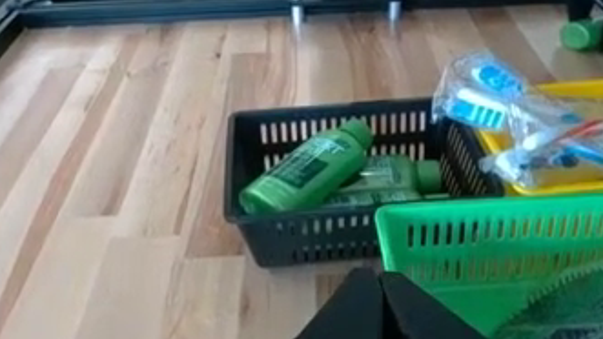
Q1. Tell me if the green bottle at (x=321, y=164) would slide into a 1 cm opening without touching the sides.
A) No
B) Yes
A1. A)

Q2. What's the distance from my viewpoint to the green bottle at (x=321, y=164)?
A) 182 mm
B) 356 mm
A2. B)

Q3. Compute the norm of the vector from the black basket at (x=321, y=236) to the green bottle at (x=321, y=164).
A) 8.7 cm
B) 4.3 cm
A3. B)

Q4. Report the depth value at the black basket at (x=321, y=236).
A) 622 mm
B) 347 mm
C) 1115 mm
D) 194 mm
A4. B)

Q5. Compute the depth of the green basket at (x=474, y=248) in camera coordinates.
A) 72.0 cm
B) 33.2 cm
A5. B)

